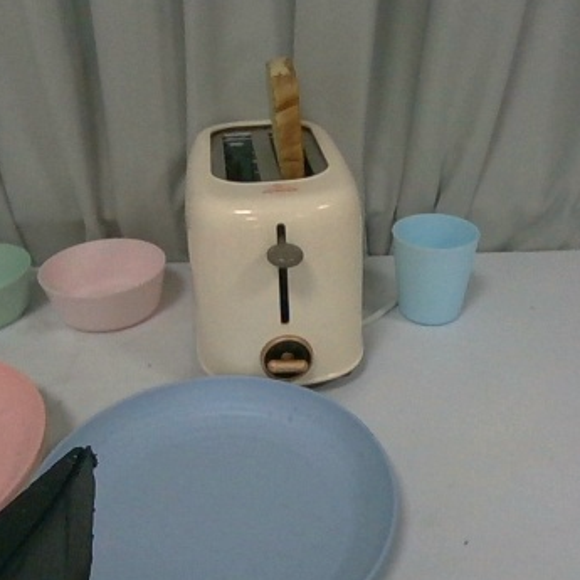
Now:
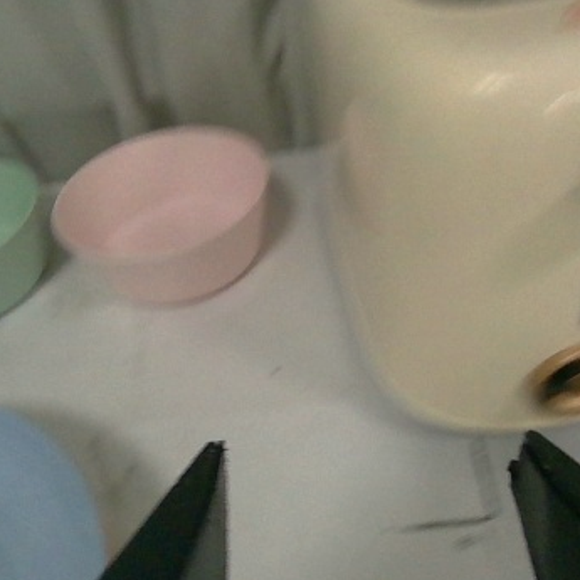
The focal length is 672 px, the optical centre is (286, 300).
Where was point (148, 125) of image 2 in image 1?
[103, 235]
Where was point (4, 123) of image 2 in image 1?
[16, 224]
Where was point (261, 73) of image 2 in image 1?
[172, 213]
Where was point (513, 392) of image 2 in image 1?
[254, 361]
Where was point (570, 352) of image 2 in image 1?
[277, 339]
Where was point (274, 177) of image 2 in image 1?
[171, 270]
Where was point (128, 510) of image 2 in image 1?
[57, 416]
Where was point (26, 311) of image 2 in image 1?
[11, 330]
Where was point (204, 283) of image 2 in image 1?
[119, 320]
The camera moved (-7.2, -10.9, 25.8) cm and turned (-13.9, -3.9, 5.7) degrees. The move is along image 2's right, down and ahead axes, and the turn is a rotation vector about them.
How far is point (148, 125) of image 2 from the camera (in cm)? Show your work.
In image 1: (103, 235)
Lens distortion: small
Corrected for the turn = (103, 235) rotated by (13.9, 3.9, -5.7) degrees = (129, 83)
Parallax in y = 83 - 125 = -42 px
Pixels from centre = 83 - 300 = -217 px
Depth = (focal length * move down - pixels from centre * move ahead) / parallax = (672 * (-10.9) - (-217) * 25.8) / (-42) = (-7324.8 - (-5598.6)) / (-42) = -1726.2 / (-42) = 41.1 cm
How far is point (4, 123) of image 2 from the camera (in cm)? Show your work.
In image 1: (16, 224)
Lens distortion: small
Corrected for the turn = (16, 224) rotated by (13.9, 3.9, -5.7) degrees = (40, 82)
Parallax in y = 82 - 123 = -41 px
Pixels from centre = 82 - 300 = -218 px
Depth = (focal length * move down - pixels from centre * move ahead) / parallax = (672 * (-10.9) - (-218) * 25.8) / (-41) = (-7324.8 - (-5624.4)) / (-41) = -1700.4 / (-41) = 41.5 cm
